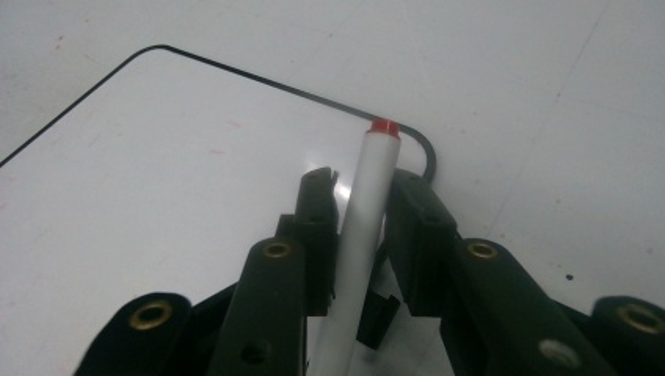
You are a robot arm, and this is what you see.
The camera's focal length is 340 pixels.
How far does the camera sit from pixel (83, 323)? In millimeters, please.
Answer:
126 millimeters
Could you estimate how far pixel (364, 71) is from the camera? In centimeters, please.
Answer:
17.5 centimeters
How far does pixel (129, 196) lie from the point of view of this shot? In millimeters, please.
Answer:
155 millimeters
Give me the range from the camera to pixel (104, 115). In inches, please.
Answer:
7.5 inches
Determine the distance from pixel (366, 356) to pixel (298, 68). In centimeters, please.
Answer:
14.6 centimeters
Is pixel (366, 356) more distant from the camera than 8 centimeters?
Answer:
yes
